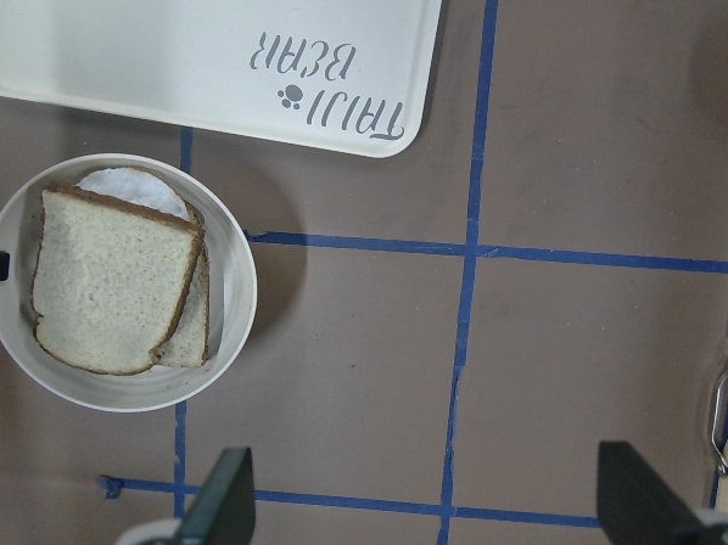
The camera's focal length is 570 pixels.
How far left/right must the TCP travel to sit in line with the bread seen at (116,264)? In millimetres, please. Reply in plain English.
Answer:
About 207 millimetres left.
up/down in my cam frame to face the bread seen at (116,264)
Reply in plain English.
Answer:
Up in the wrist-cam view.
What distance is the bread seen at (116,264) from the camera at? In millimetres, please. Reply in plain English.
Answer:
That's 417 millimetres.
